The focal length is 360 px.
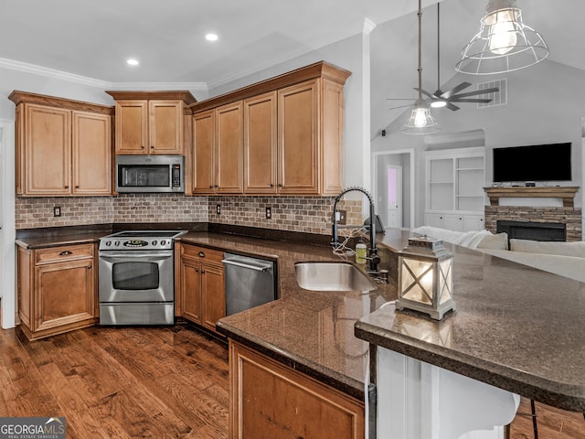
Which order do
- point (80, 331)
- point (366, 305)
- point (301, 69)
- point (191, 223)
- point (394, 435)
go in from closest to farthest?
point (394, 435) < point (366, 305) < point (301, 69) < point (80, 331) < point (191, 223)

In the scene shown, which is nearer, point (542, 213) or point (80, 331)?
point (80, 331)

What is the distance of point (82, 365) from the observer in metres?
2.82

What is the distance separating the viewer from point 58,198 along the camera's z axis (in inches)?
156

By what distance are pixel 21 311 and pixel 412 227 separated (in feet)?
24.2

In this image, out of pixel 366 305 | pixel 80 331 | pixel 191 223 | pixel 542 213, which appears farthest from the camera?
pixel 542 213

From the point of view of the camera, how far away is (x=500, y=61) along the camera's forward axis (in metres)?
7.08

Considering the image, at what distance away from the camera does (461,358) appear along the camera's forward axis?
633 millimetres

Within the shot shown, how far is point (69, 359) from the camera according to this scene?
292 cm

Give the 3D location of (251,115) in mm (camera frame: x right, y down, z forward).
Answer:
(-381, -971, 3363)

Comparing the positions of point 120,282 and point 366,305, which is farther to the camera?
point 120,282

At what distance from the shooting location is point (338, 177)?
9.98 feet

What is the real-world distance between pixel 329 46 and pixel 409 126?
1234mm

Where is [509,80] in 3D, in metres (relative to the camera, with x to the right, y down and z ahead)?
(4.08, -2.60, 6.76)

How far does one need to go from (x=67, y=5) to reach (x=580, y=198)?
7482 millimetres

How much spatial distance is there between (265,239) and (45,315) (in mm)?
2172

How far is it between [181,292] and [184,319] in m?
0.28

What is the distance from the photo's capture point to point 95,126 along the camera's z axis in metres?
3.94

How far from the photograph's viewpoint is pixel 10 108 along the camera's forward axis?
3.65 metres

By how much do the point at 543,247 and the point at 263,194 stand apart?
2217 millimetres

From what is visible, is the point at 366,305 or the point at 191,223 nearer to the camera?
the point at 366,305

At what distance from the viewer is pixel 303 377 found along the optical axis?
3.41ft

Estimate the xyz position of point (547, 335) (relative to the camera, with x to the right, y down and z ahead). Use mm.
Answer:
(491, 223, 692)
